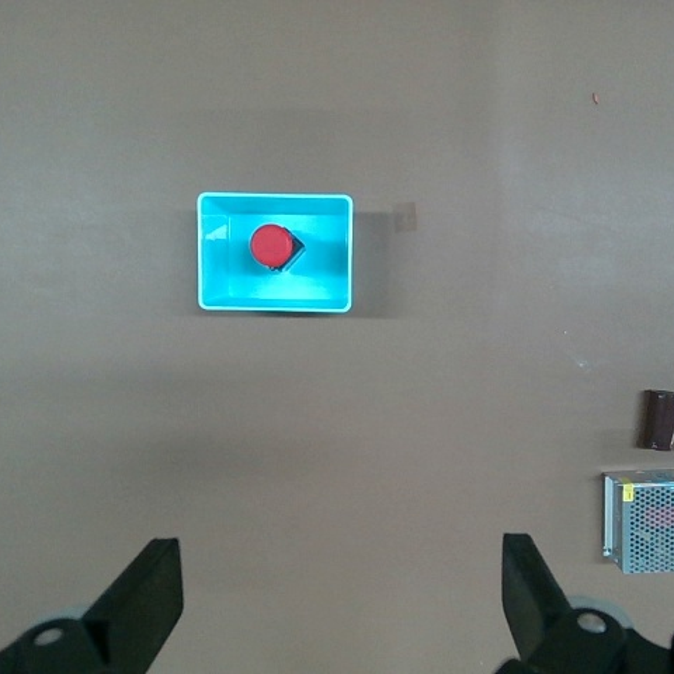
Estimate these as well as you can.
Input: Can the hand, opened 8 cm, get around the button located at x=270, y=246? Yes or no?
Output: Yes
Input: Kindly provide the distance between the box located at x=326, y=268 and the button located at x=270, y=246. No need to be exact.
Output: 9 cm
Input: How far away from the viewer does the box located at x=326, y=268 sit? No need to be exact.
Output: 57 cm
